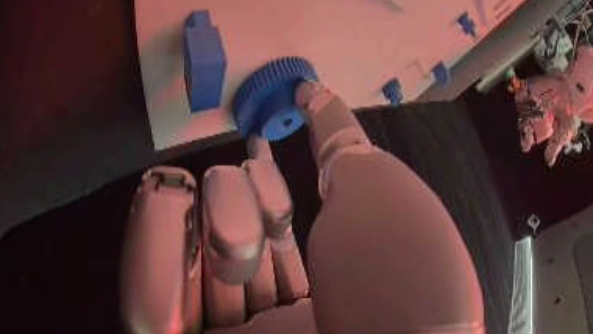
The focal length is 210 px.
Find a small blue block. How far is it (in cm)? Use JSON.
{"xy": [203, 47], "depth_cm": 6.4}
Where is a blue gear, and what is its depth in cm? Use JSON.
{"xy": [253, 110], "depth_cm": 12.4}
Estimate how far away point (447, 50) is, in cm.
22.2
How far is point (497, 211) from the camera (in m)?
1.667
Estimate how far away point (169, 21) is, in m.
0.063
